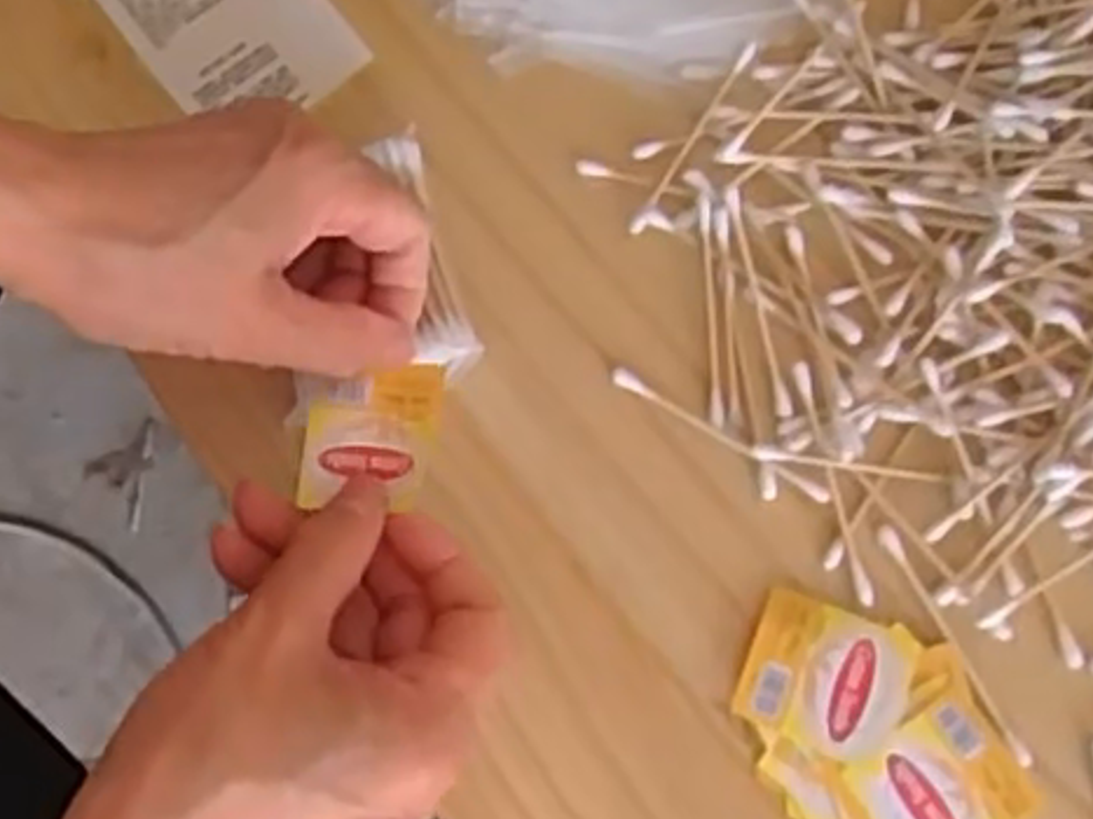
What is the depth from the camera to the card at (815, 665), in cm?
39.5
